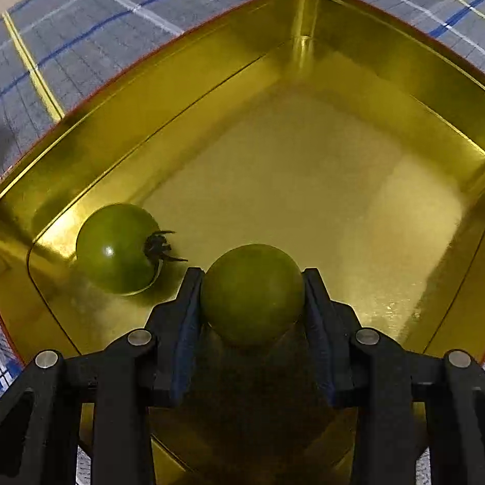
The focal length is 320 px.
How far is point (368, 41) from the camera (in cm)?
17.4
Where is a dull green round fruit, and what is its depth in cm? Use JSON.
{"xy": [252, 293], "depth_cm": 9.9}
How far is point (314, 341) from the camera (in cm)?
8.7
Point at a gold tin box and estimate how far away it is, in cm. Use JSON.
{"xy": [408, 63], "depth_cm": 16.5}
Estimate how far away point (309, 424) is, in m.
0.103
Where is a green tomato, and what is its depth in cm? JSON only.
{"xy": [117, 248], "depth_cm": 10.7}
